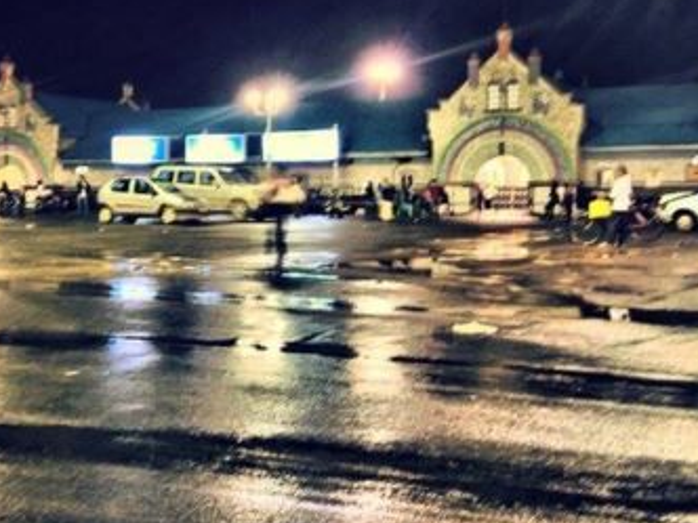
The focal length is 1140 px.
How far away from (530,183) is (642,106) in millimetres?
6591

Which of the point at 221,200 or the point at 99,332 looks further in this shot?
the point at 221,200

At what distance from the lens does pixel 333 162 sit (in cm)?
5600

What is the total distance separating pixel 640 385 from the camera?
28.1 feet

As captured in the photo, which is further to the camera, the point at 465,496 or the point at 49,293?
the point at 49,293

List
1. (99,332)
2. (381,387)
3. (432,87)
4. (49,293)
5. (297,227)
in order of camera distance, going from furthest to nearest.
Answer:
(432,87), (297,227), (49,293), (99,332), (381,387)

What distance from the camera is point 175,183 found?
39.0 m

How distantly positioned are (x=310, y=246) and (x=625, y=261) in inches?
275

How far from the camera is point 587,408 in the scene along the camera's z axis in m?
7.69

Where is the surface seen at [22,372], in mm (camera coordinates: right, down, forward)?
(-2513, 861, 8587)

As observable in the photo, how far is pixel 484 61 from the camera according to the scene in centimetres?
5365

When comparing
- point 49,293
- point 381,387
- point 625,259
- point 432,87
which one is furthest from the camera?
point 432,87

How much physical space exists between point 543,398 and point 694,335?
3.87m

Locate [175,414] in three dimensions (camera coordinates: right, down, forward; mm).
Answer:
(-1107, 981, 7218)

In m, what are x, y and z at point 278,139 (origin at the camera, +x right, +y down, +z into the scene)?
(-3.56, -6.17, 57.28)

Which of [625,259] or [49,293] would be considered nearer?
[49,293]

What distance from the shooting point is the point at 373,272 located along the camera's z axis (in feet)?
60.0

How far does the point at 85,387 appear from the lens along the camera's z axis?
8.07 meters

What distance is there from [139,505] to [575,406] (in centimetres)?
353

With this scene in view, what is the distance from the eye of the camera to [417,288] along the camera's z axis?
15.6m

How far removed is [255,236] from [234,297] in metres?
15.0

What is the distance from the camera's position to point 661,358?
32.4ft

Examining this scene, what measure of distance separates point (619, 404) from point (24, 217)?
3889cm
